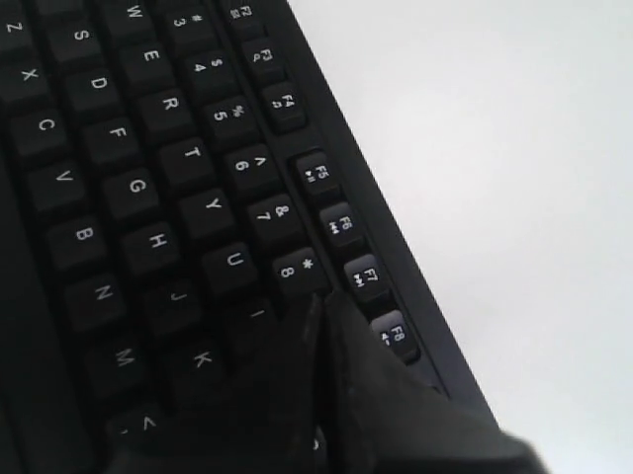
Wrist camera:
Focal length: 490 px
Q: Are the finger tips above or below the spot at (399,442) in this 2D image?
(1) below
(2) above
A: 2
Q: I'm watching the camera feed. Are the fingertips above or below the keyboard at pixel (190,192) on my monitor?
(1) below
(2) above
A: 1
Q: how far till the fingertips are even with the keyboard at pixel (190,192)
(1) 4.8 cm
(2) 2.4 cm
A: 1
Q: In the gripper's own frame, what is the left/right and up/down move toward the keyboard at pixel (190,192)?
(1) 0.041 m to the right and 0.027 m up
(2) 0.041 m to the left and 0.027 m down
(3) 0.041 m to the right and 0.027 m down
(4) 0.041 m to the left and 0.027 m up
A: 4
